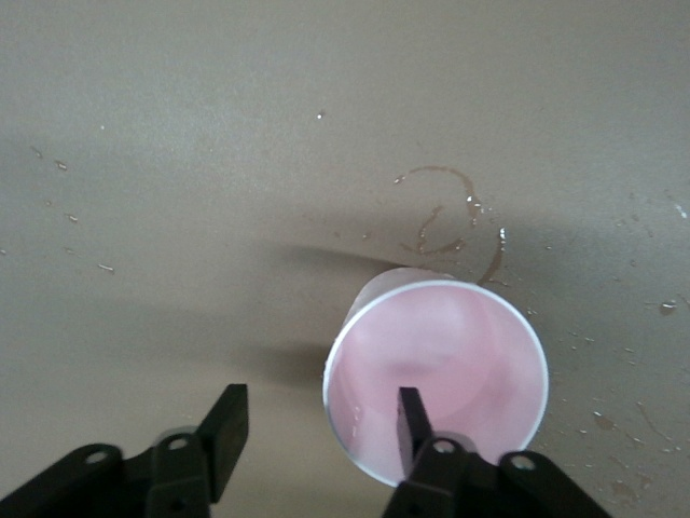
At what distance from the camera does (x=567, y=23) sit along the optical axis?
0.198 meters

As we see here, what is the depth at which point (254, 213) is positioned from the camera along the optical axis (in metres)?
0.214

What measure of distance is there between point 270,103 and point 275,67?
0.017m

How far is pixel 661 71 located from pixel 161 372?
0.299 metres

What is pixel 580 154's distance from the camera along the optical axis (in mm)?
208

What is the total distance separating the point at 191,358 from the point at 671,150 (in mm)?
272

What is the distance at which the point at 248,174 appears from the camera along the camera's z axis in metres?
0.211

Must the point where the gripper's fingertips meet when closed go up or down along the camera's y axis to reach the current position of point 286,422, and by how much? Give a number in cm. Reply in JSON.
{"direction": "down", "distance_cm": 2.7}

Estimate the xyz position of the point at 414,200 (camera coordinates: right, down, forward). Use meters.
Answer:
(0.034, -0.032, 0.213)

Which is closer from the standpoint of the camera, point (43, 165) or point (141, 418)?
point (43, 165)

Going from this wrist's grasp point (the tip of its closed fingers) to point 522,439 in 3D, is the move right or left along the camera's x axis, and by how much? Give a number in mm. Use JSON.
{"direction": "right", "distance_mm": 70}

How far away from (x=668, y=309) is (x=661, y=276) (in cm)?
1.9

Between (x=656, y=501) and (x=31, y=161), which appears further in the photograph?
(x=656, y=501)

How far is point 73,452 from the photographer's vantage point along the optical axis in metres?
0.107

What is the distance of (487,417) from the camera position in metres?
0.166

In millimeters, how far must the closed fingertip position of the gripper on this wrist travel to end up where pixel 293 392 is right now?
70

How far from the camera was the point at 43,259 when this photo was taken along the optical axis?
0.219 meters

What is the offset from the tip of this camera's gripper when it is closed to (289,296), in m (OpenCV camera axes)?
(-0.021, -0.045, 0.057)

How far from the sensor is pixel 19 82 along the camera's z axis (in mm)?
203

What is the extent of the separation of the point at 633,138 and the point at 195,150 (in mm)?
219

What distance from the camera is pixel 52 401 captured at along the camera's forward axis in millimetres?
233

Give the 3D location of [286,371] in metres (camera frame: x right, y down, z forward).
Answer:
(-0.034, 0.059, 0.229)

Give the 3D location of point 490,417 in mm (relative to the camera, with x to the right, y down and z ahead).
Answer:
(56, 61, 165)

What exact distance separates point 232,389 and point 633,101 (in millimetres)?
227

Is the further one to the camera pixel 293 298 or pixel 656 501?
pixel 656 501
